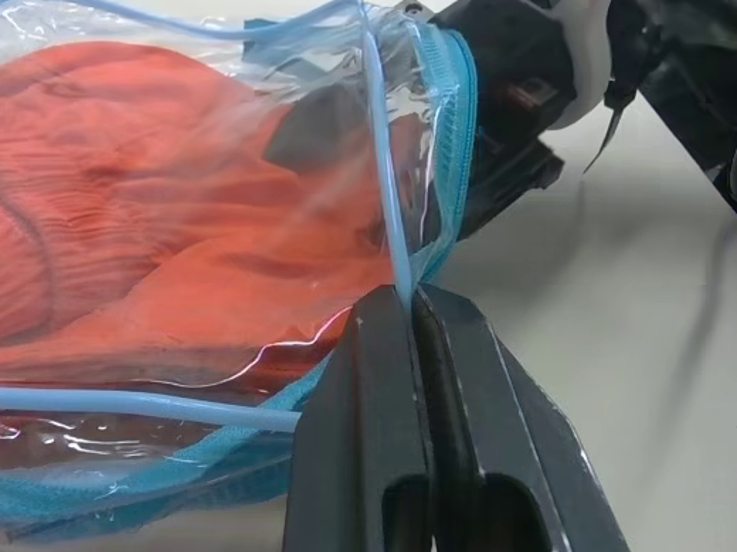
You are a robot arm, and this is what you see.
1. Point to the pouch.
[379, 135]
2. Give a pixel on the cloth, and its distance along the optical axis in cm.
[102, 176], 16 centimeters
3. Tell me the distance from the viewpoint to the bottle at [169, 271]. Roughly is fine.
The camera can't see the bottle from here.
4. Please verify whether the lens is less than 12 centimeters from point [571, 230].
No
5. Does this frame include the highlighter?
No
